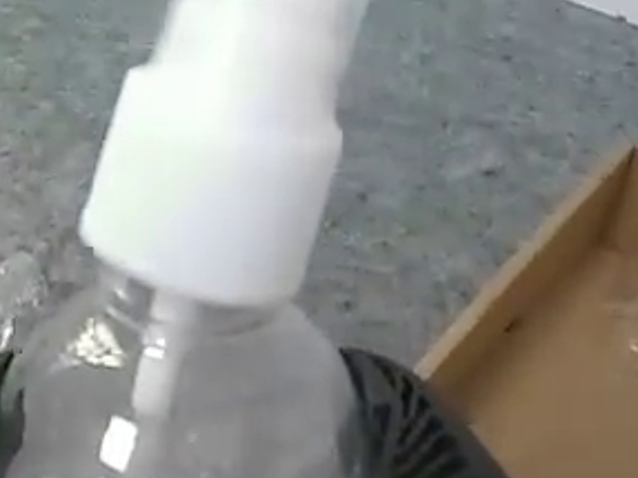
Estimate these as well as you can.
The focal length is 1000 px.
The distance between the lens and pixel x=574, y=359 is 45 cm.
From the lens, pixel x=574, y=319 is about 46 cm away.
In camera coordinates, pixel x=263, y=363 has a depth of 11 cm.
